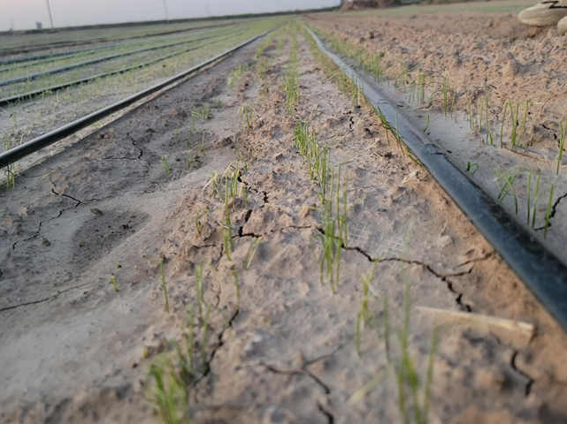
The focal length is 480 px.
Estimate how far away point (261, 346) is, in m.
0.195
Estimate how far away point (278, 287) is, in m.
0.228
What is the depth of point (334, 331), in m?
0.198
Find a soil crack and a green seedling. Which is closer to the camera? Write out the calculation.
Soil crack: pixel (427, 268), depth ~ 22.7 cm
Green seedling: pixel (364, 307), depth ~ 19.5 cm
Depths: 19.5 < 22.7
Answer: green seedling
